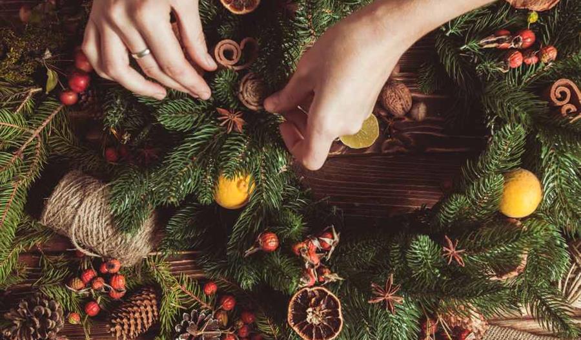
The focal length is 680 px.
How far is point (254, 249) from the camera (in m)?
0.712
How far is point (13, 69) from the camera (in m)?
0.742
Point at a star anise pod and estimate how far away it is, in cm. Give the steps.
Location: (387, 295)
Endpoints: (374, 283), (395, 304)
Size in the image = sqrt((395 - 374)**2 + (304 - 283)**2) = 30 px
Physical size ~ 3.0 cm
Depth = focal length * physical size / size in the image = 680 * 3.0 / 30 = 68.0 cm
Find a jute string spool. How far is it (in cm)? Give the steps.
Location: (95, 221)
Endpoints: (52, 192), (146, 255)
Size in the image = sqrt((146 - 52)**2 + (255 - 192)**2) = 113 px
Physical size ~ 12.1 cm
Depth = focal length * physical size / size in the image = 680 * 12.1 / 113 = 72.8 cm
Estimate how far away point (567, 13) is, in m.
0.697
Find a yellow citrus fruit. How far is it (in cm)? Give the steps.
Location: (520, 194)
Endpoints: (514, 217), (527, 170)
Size in the image = sqrt((527 - 514)**2 + (217 - 170)**2) = 49 px
Physical size ~ 5.0 cm
Depth = focal length * physical size / size in the image = 680 * 5.0 / 49 = 69.4 cm
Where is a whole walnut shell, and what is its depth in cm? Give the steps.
Location: (396, 98)
Endpoints: (388, 81), (404, 115)
Size in the image = sqrt((404 - 388)**2 + (115 - 81)**2) = 38 px
Physical size ~ 4.3 cm
Depth = focal length * physical size / size in the image = 680 * 4.3 / 38 = 76.9 cm
